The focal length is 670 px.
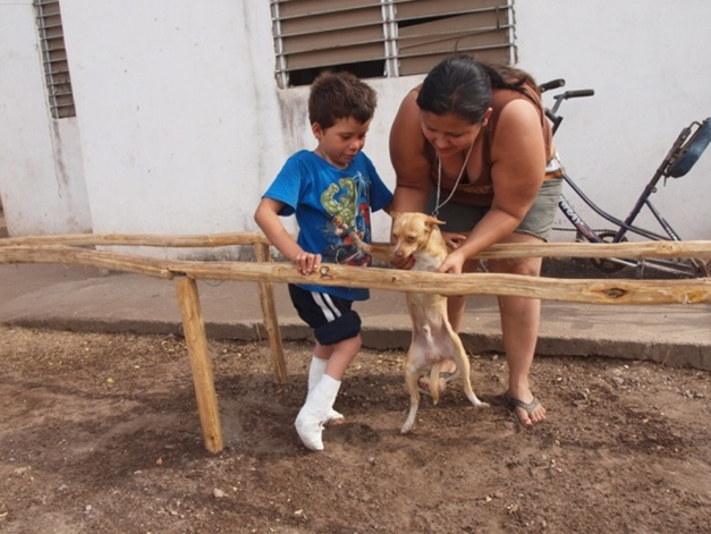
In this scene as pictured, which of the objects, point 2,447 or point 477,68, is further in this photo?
point 2,447

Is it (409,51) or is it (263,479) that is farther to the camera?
(409,51)

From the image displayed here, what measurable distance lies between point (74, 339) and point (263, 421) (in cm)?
217

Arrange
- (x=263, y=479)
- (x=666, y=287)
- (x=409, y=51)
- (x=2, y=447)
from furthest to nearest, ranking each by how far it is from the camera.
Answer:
(x=409, y=51) > (x=2, y=447) > (x=263, y=479) > (x=666, y=287)

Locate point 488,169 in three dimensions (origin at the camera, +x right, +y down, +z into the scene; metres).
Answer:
(0.52, -0.38, 2.65)

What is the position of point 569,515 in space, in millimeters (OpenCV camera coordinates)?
(741, 858, 2297)

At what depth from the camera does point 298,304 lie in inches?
111

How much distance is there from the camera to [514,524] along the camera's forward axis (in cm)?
228

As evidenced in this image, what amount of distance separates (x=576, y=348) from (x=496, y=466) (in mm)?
1216

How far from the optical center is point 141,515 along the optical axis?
98.6 inches

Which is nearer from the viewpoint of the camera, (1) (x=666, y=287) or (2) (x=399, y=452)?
(1) (x=666, y=287)

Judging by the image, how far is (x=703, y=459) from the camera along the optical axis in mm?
2588

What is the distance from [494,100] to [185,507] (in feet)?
6.28

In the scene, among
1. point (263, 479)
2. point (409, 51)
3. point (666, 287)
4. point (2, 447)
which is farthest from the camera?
point (409, 51)

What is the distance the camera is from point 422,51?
4.84 meters

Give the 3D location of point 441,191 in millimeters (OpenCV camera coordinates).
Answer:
(371, -326, 2881)

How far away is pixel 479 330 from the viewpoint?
383cm

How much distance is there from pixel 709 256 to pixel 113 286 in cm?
470

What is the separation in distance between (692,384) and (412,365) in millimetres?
1519

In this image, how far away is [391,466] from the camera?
2.69 m

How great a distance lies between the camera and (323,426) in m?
3.02

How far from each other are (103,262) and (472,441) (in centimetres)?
186

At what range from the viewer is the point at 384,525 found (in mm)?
2333
